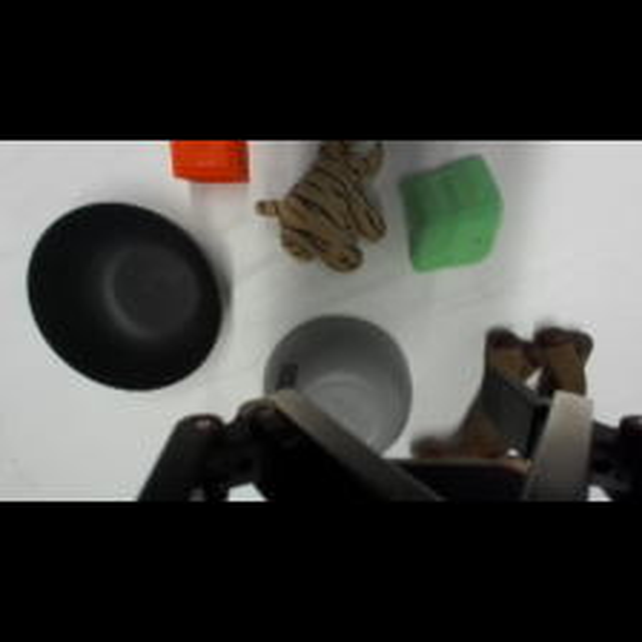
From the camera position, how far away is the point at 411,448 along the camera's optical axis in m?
0.43

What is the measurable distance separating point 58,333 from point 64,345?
0.041 feet

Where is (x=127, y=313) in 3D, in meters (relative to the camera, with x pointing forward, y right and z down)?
(0.383, -0.215, -0.013)

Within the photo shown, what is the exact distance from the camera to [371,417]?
35.3 centimetres

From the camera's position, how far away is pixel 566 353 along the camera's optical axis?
365 millimetres

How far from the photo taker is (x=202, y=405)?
0.42 meters

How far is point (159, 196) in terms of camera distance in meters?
0.35

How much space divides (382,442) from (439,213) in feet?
0.78

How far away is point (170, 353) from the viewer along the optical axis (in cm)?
37.7

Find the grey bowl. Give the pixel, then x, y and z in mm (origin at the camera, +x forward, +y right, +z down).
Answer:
(339, 376), at (345, 17, 51)

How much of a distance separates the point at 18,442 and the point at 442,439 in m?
0.52

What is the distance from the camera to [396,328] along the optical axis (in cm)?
39.4

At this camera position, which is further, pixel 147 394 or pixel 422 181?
pixel 147 394

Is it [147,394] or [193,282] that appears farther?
[147,394]

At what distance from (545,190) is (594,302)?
13.9 cm

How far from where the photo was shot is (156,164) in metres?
0.35

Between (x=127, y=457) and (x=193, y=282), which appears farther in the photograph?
(x=127, y=457)

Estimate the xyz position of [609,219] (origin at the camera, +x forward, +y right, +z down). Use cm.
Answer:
(36.5, 30.2, -11.2)
